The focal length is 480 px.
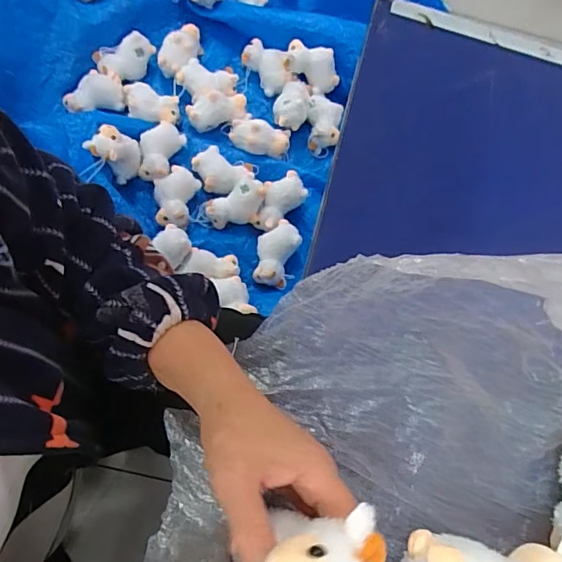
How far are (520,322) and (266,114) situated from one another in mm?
793

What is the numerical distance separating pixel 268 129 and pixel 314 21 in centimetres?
24.2

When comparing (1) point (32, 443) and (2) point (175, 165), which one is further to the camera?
(2) point (175, 165)

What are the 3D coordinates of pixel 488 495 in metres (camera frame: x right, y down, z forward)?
(0.148, 0.153, 0.335)

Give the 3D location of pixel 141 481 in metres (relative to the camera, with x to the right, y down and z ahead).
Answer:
(-0.241, 0.348, 0.785)

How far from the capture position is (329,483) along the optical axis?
9.84 inches

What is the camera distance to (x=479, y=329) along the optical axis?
36.8 centimetres

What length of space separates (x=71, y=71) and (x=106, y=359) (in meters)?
0.813

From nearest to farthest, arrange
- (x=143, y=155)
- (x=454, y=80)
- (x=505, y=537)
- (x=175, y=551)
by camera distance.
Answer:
(x=175, y=551) → (x=505, y=537) → (x=454, y=80) → (x=143, y=155)

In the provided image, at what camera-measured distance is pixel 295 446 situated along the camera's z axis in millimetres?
255

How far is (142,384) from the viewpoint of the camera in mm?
322

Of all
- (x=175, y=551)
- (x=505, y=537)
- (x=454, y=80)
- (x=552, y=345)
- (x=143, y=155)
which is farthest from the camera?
(x=143, y=155)

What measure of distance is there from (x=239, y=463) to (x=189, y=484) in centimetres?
8.4

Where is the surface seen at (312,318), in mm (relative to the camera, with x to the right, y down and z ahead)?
(23, 29, 350)

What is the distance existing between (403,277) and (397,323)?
4.0 cm

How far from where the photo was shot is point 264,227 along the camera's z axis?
931 millimetres

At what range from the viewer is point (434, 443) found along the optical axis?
33.3 cm

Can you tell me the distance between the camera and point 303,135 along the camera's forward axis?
3.388ft

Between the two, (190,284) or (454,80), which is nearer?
(190,284)

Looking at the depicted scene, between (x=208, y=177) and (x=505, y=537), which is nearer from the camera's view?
(x=505, y=537)

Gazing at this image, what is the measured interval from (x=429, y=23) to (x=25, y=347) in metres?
0.448

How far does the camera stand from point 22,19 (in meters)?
0.854

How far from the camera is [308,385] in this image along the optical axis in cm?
34.2
